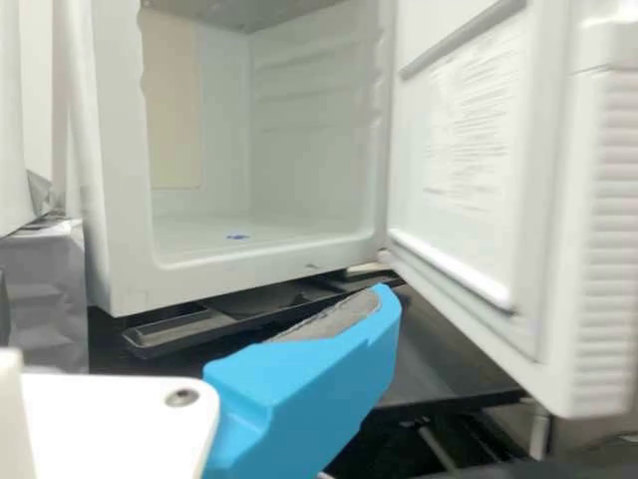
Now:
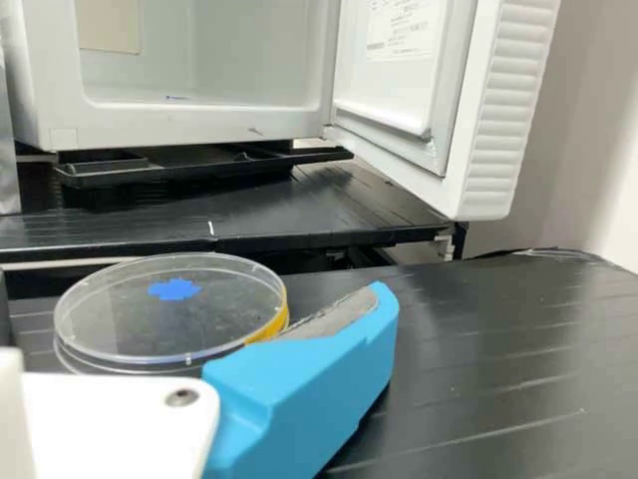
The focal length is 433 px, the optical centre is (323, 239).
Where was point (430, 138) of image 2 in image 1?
[516, 312]
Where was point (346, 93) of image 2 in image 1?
[403, 226]
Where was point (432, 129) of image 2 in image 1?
[518, 305]
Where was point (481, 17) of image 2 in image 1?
[570, 206]
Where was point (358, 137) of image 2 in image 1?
[419, 274]
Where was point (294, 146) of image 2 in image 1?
[349, 272]
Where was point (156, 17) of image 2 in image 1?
[215, 153]
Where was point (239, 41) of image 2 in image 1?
[292, 171]
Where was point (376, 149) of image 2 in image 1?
[444, 296]
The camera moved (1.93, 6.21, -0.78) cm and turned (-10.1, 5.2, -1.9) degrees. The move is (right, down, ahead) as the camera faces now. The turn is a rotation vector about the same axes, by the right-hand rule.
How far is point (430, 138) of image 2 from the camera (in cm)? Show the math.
In image 1: (516, 312)
Lens distortion: small
With the camera's turn undone = (516, 312) rotated by (10.1, -5.2, 1.9) degrees = (467, 239)
Disparity in y = 239 - 138 = 101 px
Pixels from centre = 239 - 239 = 0 px
Depth = (focal length * move down - pixels from centre * move ahead) / disparity = (433 * 6.21 - 0 * (-0.78)) / 101 = (2688.93 - 0) / 101 = 2688.93 / 101 = 26.6 cm
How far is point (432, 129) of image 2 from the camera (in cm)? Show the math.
In image 1: (518, 305)
Lens distortion: small
With the camera's turn undone = (518, 305) rotated by (10.1, -5.2, 1.9) degrees = (469, 233)
Disparity in y = 233 - 129 = 104 px
Pixels from centre = 233 - 239 = -6 px
Depth = (focal length * move down - pixels from centre * move ahead) / disparity = (433 * 6.21 - (-6) * (-0.78)) / 104 = (2688.93 - 4.68) / 104 = 2684.25 / 104 = 25.8 cm
